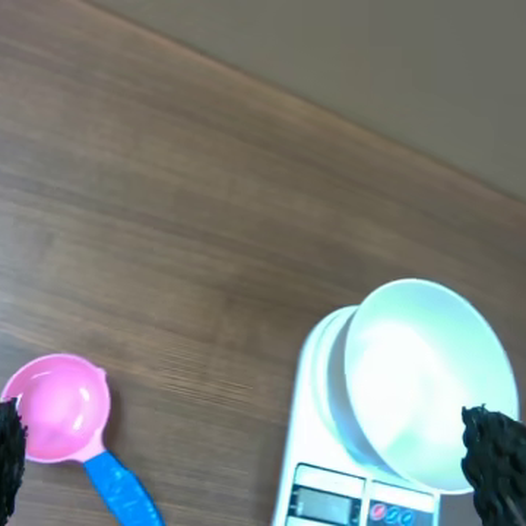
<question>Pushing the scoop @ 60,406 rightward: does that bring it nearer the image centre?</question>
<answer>yes</answer>
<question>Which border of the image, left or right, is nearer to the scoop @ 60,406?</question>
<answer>left</answer>
